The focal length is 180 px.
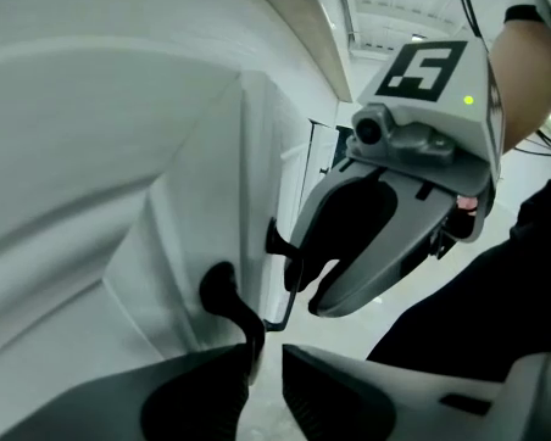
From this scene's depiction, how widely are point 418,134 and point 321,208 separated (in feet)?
0.262

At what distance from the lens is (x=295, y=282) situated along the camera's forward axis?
0.399 ft

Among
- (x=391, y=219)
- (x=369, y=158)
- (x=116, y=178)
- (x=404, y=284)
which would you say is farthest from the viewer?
(x=404, y=284)

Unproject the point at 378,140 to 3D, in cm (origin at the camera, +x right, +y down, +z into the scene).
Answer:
(6.9, -5.6, 11.6)

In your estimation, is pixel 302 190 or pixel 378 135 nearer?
pixel 378 135

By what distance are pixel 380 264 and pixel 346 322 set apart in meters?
0.744

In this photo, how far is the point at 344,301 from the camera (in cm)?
8.8

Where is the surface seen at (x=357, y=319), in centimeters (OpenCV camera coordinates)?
(36.4, 41.4, 67.9)

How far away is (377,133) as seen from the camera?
0.371ft

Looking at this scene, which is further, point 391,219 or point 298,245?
point 298,245

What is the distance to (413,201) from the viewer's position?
91 mm

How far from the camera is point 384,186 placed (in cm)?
11.1

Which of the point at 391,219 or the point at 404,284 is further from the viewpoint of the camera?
the point at 404,284

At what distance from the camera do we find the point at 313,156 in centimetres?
37.5

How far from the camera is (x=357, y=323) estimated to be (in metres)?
0.663

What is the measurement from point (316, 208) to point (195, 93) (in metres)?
0.111

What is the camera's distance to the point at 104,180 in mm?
65

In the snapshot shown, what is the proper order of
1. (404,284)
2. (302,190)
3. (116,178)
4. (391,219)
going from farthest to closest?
(404,284)
(302,190)
(391,219)
(116,178)

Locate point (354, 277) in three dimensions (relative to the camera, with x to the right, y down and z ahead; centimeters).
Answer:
(4.2, 2.9, 9.1)

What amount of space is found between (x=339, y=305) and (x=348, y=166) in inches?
4.30

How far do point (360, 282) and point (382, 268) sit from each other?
0.52 inches

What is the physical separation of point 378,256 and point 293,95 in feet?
0.764

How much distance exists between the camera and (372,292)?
0.292 feet
